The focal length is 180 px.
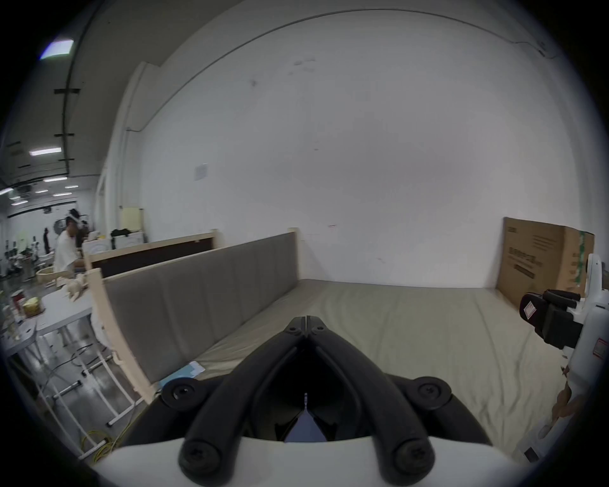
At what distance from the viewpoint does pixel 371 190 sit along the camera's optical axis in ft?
3.49

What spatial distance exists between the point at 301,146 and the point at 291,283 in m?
0.96

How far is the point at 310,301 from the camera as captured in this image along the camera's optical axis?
3.168ft

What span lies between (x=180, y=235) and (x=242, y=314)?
6.024 feet

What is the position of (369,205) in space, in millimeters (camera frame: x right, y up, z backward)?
(412, 250, -1089)

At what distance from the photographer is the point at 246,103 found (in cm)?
127.7

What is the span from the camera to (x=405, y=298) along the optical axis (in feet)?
2.94

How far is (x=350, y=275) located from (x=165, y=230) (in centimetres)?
254.0

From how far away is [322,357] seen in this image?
2.93 inches

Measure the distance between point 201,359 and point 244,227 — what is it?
1.17 m

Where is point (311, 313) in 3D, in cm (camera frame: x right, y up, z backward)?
(3.2, -33.6, -84.1)

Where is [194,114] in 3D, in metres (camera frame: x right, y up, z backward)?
(-1.351, 1.593, -1.561)

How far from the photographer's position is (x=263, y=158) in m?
1.31

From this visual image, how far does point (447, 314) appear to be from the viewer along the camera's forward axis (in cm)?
65.3

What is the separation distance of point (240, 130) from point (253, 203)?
28.03 inches

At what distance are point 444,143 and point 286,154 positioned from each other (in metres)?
1.11

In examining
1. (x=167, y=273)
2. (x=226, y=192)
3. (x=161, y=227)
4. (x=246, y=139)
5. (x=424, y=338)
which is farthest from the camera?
(x=161, y=227)

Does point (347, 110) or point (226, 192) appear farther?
point (226, 192)

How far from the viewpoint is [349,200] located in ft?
3.72

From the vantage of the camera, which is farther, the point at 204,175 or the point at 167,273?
the point at 204,175

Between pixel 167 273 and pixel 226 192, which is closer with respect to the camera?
pixel 167 273

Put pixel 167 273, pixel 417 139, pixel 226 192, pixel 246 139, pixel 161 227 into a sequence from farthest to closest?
1. pixel 161 227
2. pixel 226 192
3. pixel 246 139
4. pixel 417 139
5. pixel 167 273

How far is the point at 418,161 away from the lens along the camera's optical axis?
90.8cm
